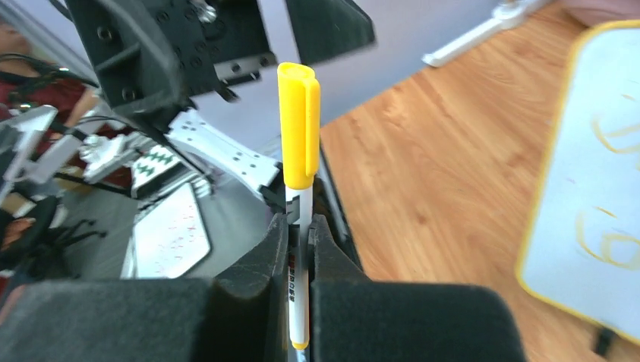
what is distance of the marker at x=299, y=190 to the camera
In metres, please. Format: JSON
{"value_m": 0.12}
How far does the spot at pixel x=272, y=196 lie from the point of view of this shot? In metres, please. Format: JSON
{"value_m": 0.49}
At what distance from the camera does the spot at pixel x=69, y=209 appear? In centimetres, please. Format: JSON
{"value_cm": 351}
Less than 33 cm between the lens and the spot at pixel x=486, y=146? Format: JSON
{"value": false}
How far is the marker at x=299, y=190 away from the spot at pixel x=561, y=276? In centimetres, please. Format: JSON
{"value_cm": 35}
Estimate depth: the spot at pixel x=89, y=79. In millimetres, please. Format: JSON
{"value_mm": 603}
